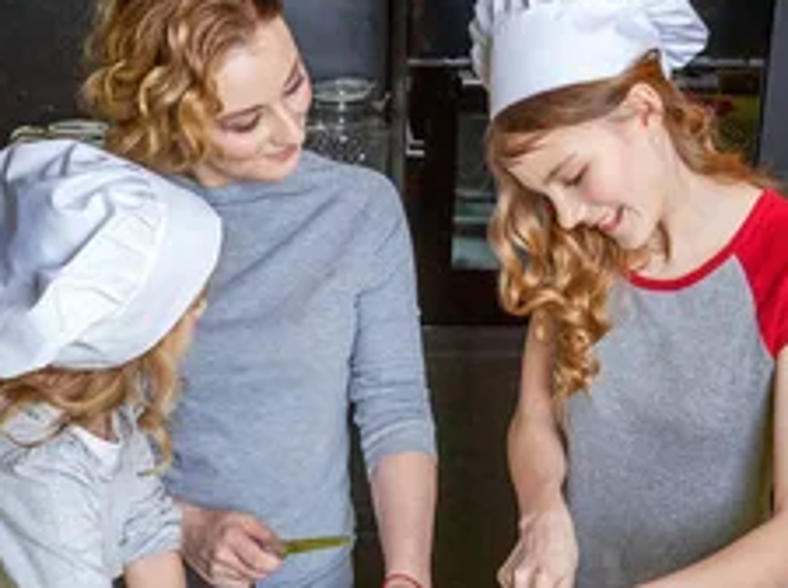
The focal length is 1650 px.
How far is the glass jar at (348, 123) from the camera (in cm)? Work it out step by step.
Edge pixels: (349, 76), (349, 163)
Physical size: about 14.9 cm
Size in the image = 163 - 76 = 87 px
Distance from the camera = focal length * physical size / size in the image = 1650 * 14.9 / 87 = 282.6 cm
